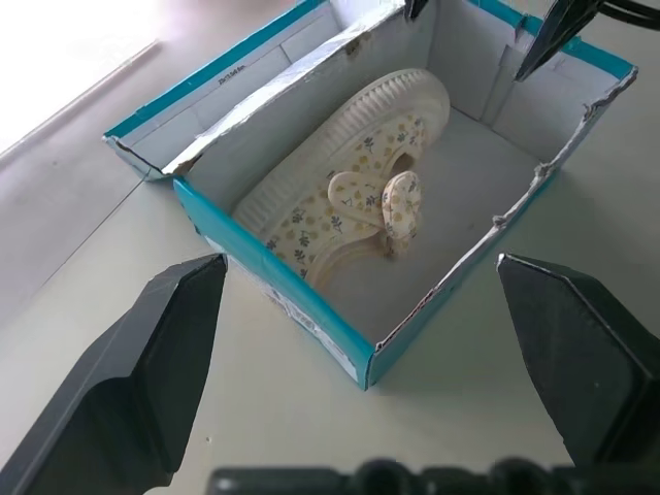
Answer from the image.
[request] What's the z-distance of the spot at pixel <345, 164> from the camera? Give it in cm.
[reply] 23.1 cm.
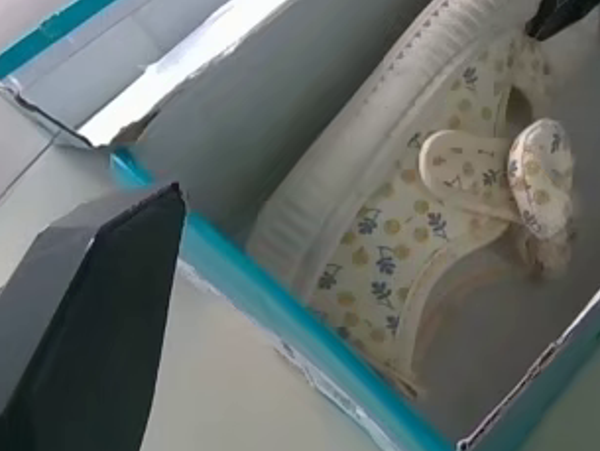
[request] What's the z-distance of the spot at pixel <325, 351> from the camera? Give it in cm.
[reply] 20.2 cm.
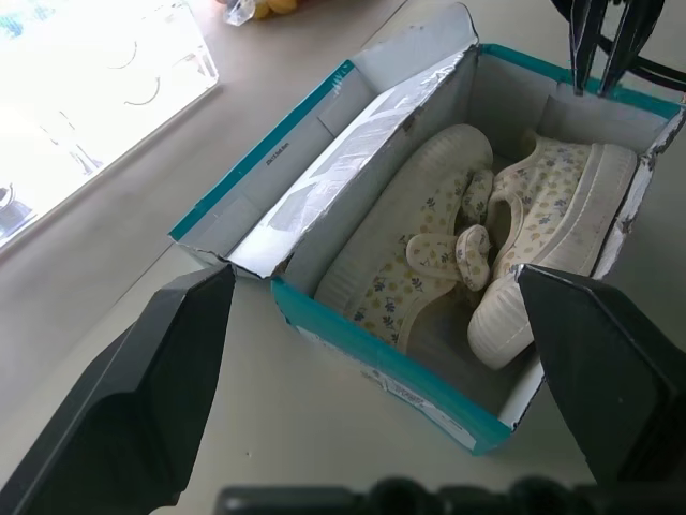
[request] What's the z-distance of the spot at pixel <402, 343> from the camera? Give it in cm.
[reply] 22.7 cm.
